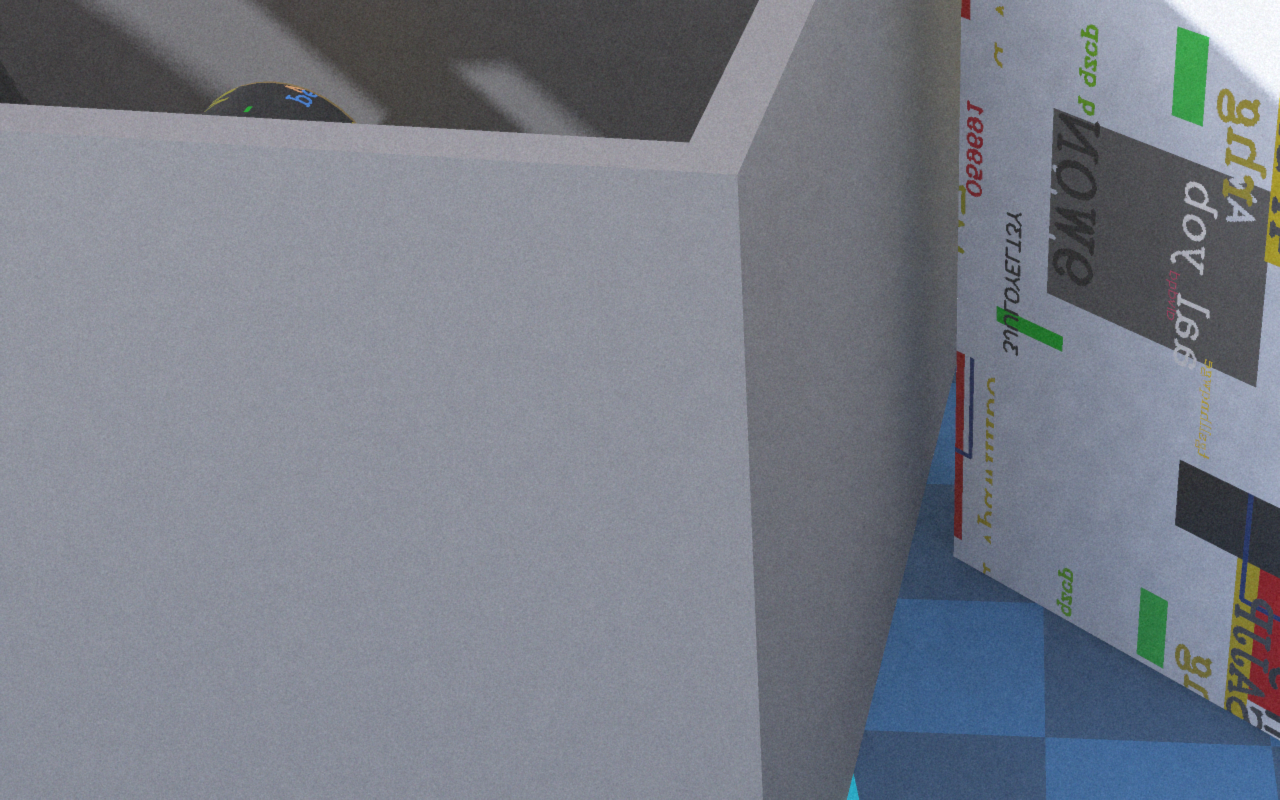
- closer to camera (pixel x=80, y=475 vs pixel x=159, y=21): pixel x=80, y=475
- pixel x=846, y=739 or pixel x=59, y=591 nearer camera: pixel x=59, y=591
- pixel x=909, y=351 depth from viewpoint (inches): 19.8
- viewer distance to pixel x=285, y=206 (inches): 13.2
